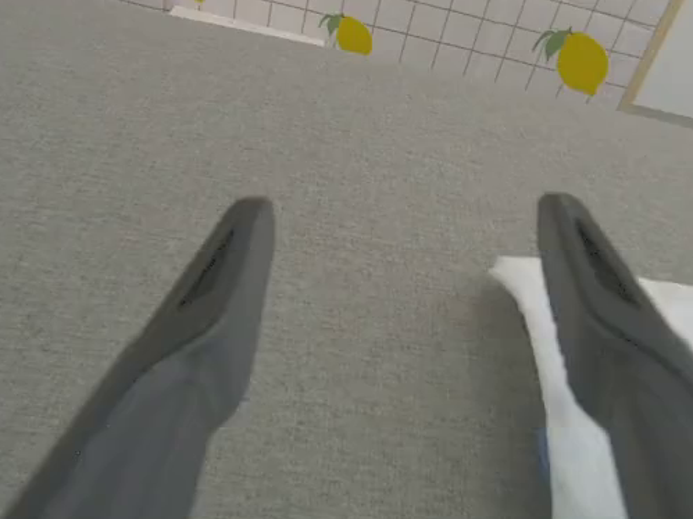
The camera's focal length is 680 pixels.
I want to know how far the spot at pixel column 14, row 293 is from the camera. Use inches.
Depth: 10.2 inches.

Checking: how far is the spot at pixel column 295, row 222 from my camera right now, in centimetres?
Looks like 31.5 centimetres.

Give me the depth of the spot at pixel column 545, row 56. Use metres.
About 0.972 metres.

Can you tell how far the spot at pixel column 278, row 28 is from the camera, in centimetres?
Maybe 97.1 centimetres.

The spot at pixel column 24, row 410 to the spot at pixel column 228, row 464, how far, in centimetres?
roughly 6.7 centimetres

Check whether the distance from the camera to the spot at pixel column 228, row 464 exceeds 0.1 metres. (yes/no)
Yes

